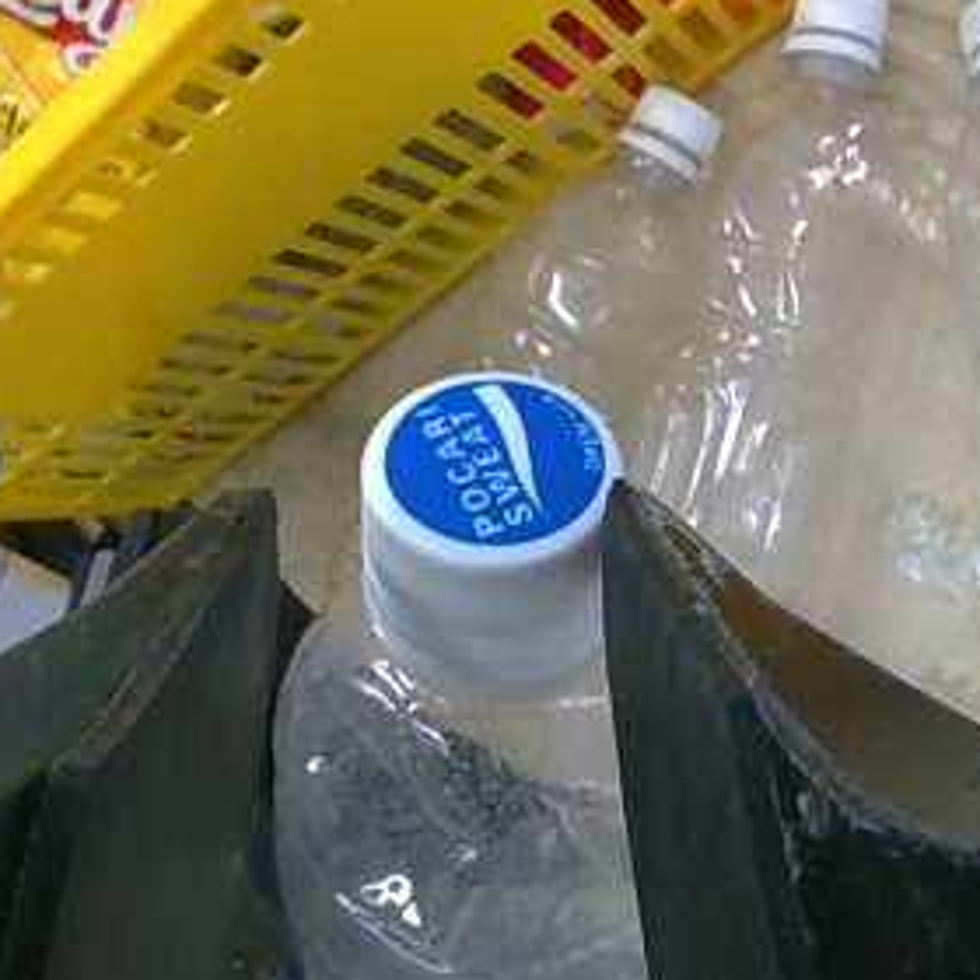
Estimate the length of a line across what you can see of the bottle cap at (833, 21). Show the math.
Real span ≈ 3.0 cm
Endpoints: (795, 14), (888, 33)
Apparent span = √((888 − 795)² + (33 − 14)²) = 95 px
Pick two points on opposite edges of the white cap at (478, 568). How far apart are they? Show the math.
Real span ≈ 3.5 cm
Endpoints: (466, 677), (502, 371)
Apparent span = √((502 − 466)² + (677 − 371)²) = 308 px
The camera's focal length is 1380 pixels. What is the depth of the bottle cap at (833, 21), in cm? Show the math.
Depth = focal length × real span ÷ apparent span = 1380 × 3.0 ÷ 95 = 43.6 cm
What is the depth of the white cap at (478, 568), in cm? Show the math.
Depth = focal length × real span ÷ apparent span = 1380 × 3.5 ÷ 308 = 15.7 cm
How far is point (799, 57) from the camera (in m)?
0.44
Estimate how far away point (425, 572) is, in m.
0.14
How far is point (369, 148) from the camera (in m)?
0.43
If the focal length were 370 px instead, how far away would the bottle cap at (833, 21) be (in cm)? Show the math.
Depth = focal length × real span ÷ apparent span = 370 × 3.0 ÷ 95 = 11.7 cm
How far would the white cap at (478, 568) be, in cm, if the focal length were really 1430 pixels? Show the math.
Depth = focal length × real span ÷ apparent span = 1430 × 3.5 ÷ 308 = 16.2 cm
